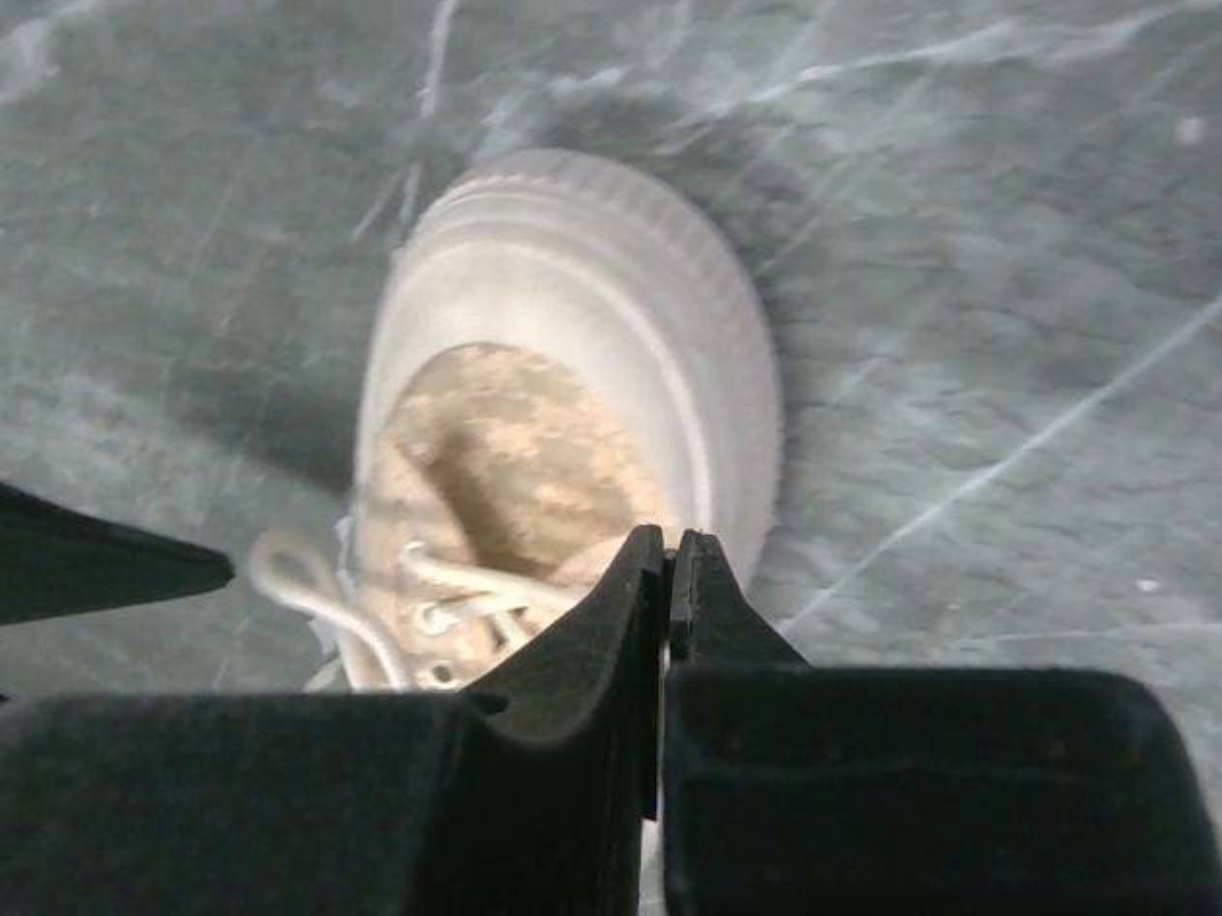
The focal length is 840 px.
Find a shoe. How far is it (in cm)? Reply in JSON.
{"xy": [574, 394], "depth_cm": 16.7}
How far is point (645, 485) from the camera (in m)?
0.172
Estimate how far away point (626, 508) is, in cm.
17.8
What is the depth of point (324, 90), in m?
0.207
